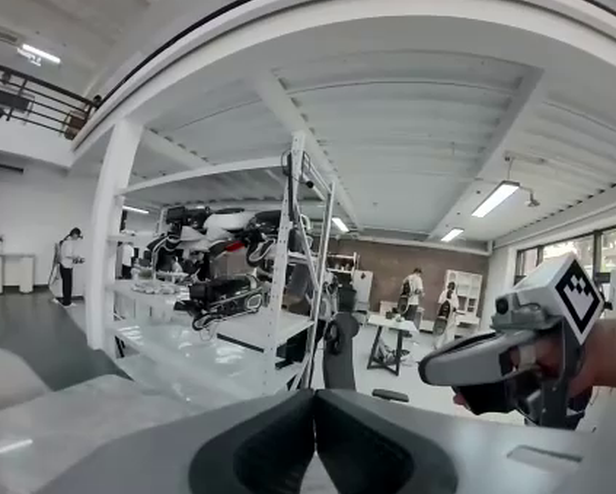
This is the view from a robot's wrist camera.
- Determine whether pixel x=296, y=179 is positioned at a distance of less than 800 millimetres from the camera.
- nope
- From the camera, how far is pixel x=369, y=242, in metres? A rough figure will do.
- 5.00 metres or so.
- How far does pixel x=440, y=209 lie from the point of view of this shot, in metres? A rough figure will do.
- Roughly 3.97 metres from the viewpoint.
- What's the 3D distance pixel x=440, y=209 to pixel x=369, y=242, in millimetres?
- Around 1710 millimetres.
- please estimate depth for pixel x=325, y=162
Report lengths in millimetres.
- Somewhere near 3093 millimetres.
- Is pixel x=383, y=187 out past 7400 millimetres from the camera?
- nope
